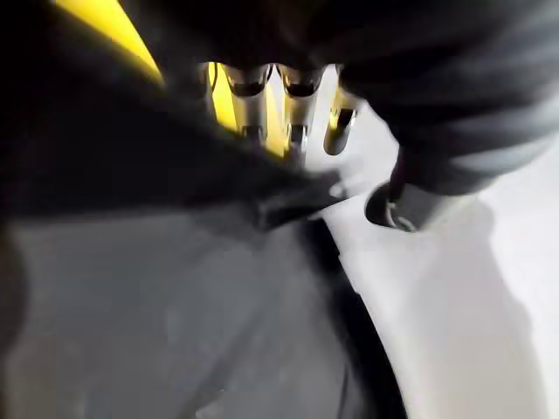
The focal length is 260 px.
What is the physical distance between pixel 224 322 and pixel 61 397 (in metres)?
0.050

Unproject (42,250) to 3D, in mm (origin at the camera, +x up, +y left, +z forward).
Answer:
(-10, 74, 80)

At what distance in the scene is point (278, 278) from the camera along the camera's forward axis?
5.02 inches

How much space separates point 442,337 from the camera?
51.5 cm

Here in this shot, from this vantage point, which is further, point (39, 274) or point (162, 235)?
point (162, 235)

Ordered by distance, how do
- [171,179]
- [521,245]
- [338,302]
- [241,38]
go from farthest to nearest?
[521,245]
[338,302]
[171,179]
[241,38]

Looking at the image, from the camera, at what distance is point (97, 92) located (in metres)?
0.087

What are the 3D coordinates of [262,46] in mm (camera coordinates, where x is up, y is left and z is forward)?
(45, 7, 69)

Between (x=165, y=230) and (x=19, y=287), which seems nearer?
(x=19, y=287)

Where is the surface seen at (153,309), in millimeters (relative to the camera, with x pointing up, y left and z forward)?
(-32, 46, 91)

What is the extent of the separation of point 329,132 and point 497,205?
51.7cm

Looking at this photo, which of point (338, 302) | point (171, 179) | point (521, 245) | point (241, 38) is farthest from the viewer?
point (521, 245)

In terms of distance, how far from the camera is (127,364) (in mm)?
79

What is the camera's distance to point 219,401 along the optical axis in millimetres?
87

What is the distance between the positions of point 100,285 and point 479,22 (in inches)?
4.63

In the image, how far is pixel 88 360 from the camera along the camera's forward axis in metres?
0.074

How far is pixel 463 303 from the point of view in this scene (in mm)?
514

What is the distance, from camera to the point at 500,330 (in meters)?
0.498

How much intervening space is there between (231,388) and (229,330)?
1.9 cm

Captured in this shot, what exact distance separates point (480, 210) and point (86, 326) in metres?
0.627

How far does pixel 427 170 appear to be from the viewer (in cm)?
9.0

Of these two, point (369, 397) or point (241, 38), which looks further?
point (369, 397)

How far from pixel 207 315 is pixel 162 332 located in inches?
0.66
